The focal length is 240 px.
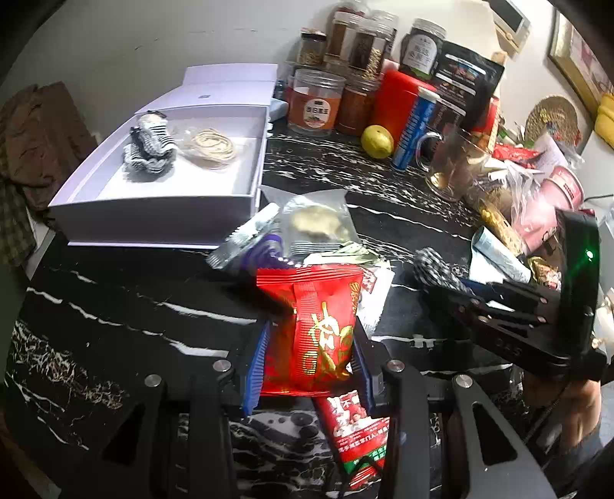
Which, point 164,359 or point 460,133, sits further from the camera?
point 460,133

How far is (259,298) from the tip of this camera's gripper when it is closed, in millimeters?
58

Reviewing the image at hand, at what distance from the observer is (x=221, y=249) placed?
6.42 inches

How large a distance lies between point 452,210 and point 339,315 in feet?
1.045

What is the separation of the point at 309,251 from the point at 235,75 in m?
0.482

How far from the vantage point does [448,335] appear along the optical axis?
7.18 inches

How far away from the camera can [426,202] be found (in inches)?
12.07

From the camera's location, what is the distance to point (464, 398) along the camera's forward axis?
55 millimetres

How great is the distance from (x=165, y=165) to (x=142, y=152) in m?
0.037

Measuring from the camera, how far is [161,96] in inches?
11.93

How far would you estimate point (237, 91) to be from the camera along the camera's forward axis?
0.323m

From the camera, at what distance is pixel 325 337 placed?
3.62 inches

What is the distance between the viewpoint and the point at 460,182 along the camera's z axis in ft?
0.966

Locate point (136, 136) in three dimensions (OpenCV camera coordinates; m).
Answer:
(-0.232, -0.170, 0.227)

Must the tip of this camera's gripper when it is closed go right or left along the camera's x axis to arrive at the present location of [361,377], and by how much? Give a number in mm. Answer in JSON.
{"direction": "right", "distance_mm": 21}

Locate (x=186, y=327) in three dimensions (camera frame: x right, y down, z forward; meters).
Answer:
(-0.087, 0.049, 0.151)

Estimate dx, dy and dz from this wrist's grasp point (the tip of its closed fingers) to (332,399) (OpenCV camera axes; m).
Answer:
(0.017, 0.054, 0.001)

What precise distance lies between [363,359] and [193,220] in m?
0.155

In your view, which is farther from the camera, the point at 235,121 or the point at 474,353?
the point at 235,121

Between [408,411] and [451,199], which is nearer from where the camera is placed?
[408,411]

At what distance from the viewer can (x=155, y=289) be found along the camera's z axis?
161 millimetres

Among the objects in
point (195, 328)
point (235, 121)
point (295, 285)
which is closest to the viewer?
point (295, 285)

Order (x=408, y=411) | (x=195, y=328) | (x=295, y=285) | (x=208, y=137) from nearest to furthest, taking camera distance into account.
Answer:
(x=408, y=411) → (x=295, y=285) → (x=195, y=328) → (x=208, y=137)

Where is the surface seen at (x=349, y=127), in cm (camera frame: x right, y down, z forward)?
(8.1, -24.7, 38.4)

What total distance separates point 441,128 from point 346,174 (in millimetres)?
242

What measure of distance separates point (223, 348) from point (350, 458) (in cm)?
11.5

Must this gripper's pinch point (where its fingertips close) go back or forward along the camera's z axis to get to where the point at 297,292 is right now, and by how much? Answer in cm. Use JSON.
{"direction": "back", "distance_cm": 2.7}
